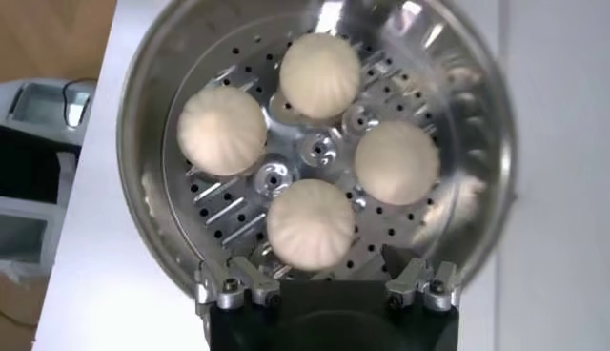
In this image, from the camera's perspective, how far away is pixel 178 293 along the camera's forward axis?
40.3cm

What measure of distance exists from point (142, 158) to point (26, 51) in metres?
1.29

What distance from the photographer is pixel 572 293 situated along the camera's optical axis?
13.87 inches

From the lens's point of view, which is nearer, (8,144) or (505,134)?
(505,134)

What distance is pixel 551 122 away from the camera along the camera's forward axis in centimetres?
40.1

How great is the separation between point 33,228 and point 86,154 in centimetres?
63.2

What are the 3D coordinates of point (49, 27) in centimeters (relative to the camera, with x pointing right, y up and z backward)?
(-93.1, 53.6, -111.2)

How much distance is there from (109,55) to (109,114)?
0.09m

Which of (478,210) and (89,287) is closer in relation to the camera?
(478,210)

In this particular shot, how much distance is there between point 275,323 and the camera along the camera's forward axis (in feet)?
0.43

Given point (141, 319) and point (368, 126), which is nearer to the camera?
point (368, 126)

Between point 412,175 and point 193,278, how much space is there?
18.7 cm

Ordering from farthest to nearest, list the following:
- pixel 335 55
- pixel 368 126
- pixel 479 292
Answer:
pixel 479 292 > pixel 368 126 > pixel 335 55

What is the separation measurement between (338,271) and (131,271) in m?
0.28

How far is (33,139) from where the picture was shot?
0.77 m

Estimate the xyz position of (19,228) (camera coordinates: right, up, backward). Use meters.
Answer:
(-0.778, -0.139, -0.834)

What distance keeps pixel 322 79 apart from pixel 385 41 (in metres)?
0.09

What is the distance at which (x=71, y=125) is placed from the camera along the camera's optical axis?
946 millimetres

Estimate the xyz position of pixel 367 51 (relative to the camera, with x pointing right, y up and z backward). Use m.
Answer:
(0.059, 0.124, -0.309)

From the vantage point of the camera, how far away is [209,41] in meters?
0.28

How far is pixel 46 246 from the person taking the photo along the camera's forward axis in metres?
0.84

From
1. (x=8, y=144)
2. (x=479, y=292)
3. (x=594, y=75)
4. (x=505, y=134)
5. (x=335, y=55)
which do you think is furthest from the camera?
(x=8, y=144)

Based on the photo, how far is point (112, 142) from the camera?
424 millimetres
